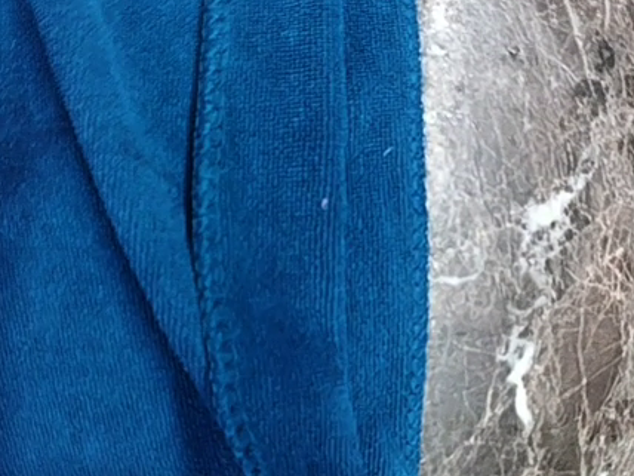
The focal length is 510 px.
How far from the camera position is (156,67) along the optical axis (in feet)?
0.356

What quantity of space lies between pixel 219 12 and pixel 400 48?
4.5cm

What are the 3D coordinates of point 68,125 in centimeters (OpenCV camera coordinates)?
(-5.6, -2.6, 10.4)

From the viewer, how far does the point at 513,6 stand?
0.432 ft

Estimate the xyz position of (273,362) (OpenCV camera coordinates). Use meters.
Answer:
(-0.010, 0.028, 0.110)

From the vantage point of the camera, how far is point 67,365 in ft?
0.340

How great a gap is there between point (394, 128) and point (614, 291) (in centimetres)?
8.6

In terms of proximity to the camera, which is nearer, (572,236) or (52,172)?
(52,172)

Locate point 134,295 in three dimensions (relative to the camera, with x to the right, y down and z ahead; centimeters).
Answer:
(-4.0, 1.3, 10.7)

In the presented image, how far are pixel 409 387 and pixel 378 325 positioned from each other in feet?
0.059

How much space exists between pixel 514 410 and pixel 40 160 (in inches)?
5.48

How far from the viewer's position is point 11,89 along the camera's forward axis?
10.1 centimetres

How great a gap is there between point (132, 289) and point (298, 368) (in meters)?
0.041

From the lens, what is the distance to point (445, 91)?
127 mm

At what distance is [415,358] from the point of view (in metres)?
0.120

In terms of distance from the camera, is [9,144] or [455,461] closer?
[9,144]

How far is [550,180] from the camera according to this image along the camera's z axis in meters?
0.133

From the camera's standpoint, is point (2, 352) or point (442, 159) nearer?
point (2, 352)

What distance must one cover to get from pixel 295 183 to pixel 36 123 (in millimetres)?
62

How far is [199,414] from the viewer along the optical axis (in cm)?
10.9

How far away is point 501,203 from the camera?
130mm
